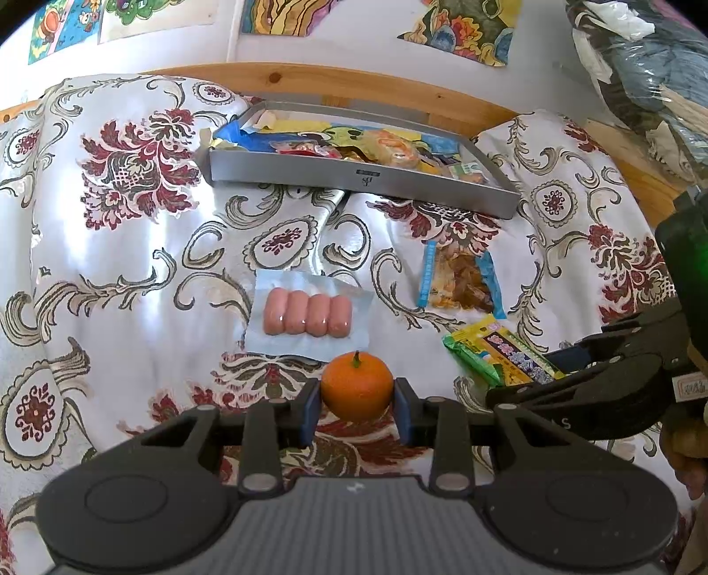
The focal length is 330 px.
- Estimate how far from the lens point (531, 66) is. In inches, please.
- 20 in from the camera.
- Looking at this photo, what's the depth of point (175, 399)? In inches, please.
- Around 7 in.
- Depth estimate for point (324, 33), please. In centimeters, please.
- It's about 44 cm away.
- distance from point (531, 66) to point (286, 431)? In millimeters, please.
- Somewhere around 805 mm.
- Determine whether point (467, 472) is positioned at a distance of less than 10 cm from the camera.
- Yes.
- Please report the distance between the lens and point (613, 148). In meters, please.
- Around 0.47 m.
